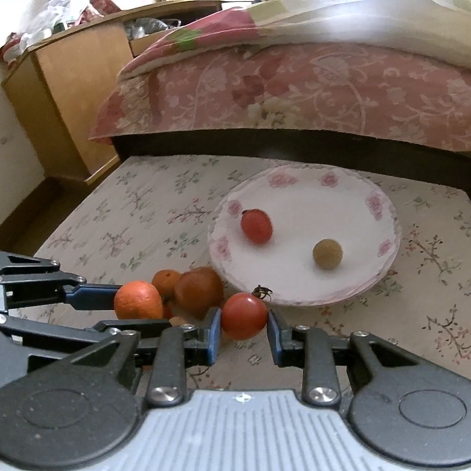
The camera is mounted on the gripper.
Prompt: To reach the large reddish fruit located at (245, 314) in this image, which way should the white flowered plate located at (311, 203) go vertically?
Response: down

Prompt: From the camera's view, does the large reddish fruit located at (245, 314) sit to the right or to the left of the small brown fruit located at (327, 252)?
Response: left

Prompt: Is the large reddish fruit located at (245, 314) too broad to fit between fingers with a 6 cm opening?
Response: no

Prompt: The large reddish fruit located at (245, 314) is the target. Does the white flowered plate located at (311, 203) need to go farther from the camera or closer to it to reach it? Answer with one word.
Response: closer

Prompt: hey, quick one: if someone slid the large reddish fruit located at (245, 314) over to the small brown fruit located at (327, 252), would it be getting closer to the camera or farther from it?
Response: farther

